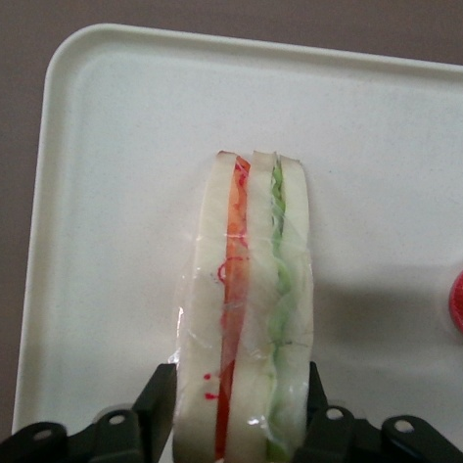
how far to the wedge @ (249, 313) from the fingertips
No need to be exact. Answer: 5 centimetres.
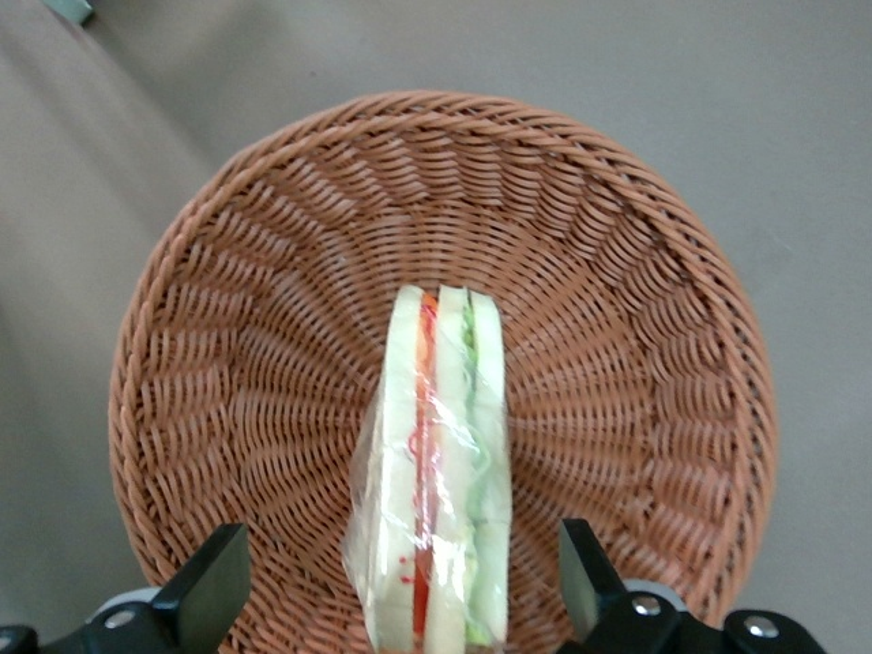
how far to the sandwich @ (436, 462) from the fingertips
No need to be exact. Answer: 3 centimetres.
